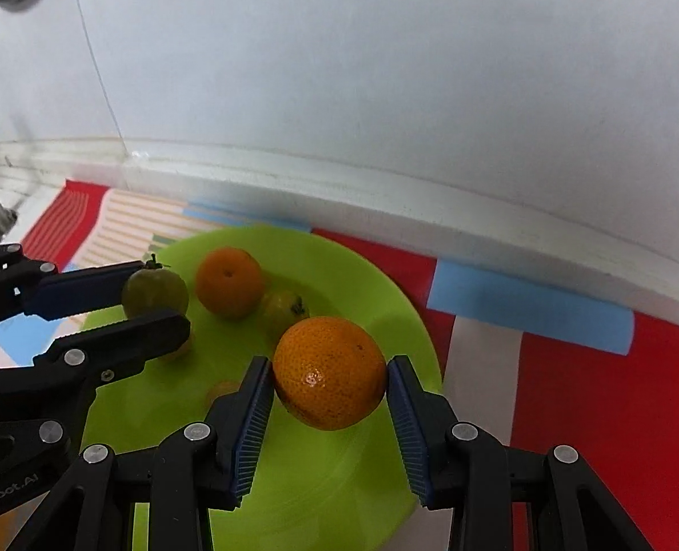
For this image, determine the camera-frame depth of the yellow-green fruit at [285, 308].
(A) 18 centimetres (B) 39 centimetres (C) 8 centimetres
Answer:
A
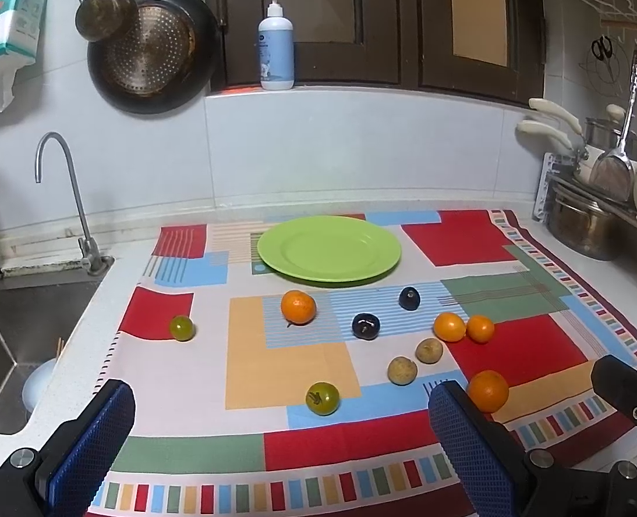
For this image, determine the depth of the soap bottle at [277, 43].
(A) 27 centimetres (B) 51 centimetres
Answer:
B
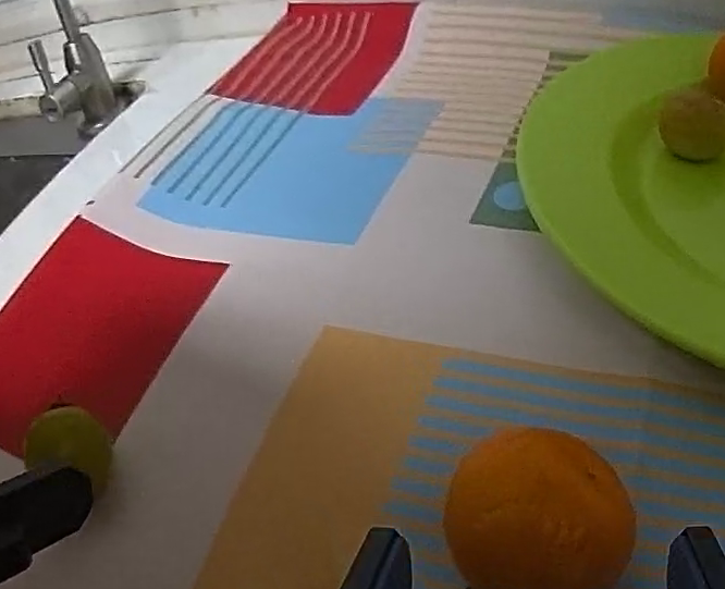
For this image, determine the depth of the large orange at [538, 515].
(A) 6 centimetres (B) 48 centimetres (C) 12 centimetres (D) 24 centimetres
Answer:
C
